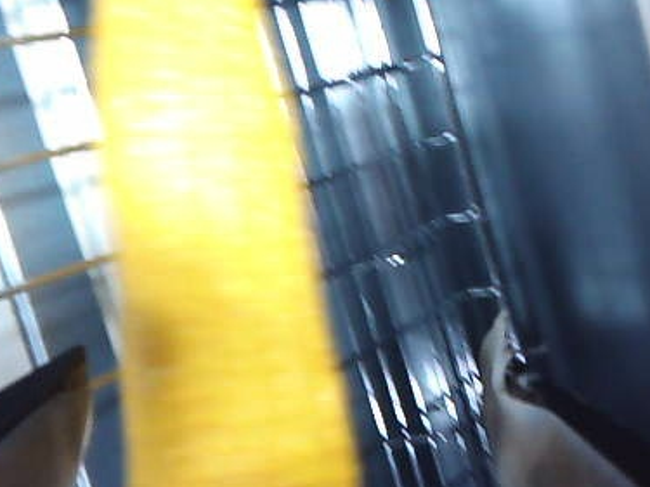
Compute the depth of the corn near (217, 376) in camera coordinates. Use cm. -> I'd estimate 14.8 centimetres.
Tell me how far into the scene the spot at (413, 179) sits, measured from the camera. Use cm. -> Around 27.9 centimetres.
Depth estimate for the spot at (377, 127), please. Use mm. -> Its depth is about 272 millimetres.
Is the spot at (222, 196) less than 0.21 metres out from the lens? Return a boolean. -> True
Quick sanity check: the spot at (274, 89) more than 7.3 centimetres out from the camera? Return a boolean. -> True
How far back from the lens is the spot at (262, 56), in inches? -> I'd say 6.4 inches.
